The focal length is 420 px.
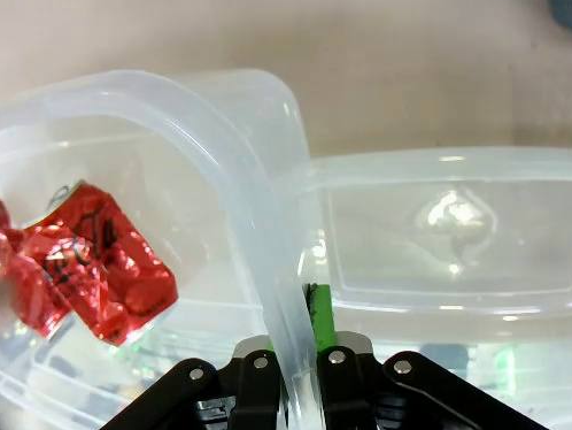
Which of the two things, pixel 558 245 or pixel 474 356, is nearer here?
pixel 558 245

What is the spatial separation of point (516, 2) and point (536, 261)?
0.222 m

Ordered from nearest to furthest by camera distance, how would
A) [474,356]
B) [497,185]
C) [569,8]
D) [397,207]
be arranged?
[569,8] → [497,185] → [397,207] → [474,356]

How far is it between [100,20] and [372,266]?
1.182 ft

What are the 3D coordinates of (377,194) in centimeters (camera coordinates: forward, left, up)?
(35.2, -7.8, 1.7)

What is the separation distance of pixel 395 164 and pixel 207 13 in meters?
0.204

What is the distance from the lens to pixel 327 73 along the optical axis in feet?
1.042

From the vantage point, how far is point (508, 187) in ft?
1.016

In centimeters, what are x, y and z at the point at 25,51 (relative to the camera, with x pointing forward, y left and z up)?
(40.1, 30.9, 19.5)

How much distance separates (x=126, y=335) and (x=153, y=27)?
268mm

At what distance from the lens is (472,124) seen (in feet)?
0.977

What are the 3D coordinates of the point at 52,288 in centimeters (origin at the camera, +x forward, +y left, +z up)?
(27.9, 17.7, -5.5)

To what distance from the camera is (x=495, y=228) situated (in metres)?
0.329

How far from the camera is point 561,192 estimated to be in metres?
0.294

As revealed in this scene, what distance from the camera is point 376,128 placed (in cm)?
32.6

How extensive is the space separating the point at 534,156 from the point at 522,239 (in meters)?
0.076

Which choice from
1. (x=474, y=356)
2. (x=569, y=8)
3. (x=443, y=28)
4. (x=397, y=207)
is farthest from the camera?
(x=474, y=356)

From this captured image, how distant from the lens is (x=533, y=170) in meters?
0.295

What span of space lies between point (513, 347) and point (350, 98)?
11.88 inches

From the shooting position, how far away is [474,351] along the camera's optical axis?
39.3 centimetres

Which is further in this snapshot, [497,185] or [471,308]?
[471,308]

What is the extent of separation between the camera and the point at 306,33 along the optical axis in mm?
307

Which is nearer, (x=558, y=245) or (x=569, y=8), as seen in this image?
(x=569, y=8)
